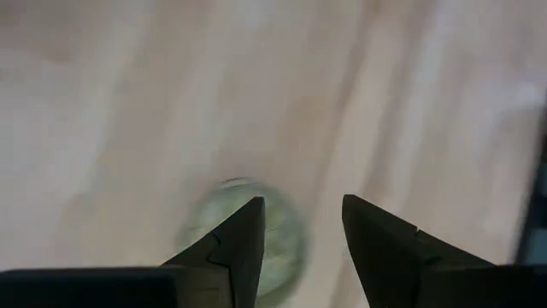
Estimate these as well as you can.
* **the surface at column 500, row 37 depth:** 0.300 m
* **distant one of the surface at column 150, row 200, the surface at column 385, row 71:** the surface at column 385, row 71
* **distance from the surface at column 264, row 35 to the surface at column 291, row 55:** 0.030 m
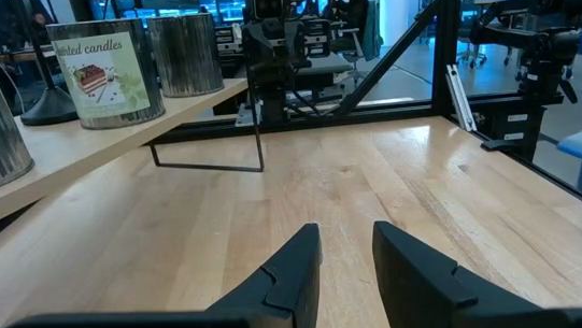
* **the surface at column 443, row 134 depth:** 0.649 m
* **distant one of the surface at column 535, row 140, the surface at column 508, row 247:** the surface at column 535, row 140
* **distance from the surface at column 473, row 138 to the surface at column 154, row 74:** 0.547 m
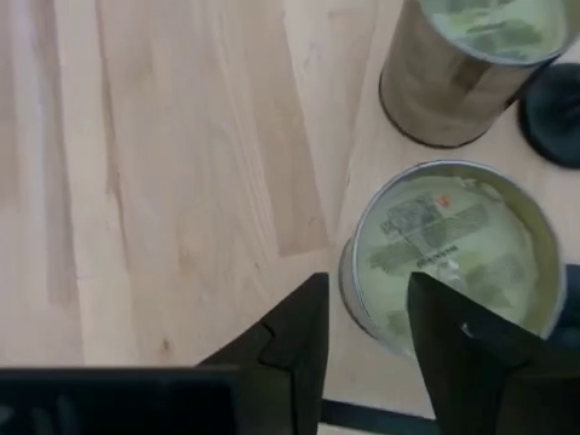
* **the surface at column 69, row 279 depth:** 0.397 m
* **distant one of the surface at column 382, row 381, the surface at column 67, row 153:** the surface at column 67, row 153
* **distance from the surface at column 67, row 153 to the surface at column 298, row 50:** 0.255 m
